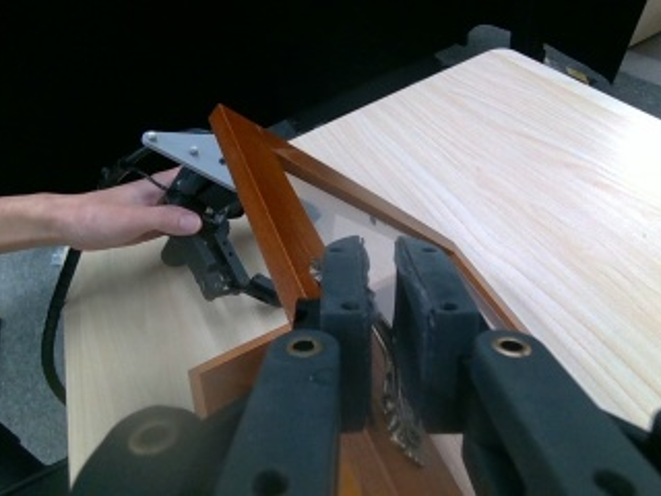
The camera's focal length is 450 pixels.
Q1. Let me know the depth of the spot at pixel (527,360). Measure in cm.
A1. approximately 6.6 centimeters

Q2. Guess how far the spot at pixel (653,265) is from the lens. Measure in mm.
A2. approximately 334 millimeters

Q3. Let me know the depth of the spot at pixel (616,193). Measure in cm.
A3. approximately 38.6 centimeters

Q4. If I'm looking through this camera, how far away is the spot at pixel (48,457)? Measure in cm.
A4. approximately 109.9 centimeters

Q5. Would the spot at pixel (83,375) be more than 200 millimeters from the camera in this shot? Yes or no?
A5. yes

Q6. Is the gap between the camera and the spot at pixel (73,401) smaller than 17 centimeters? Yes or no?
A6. no

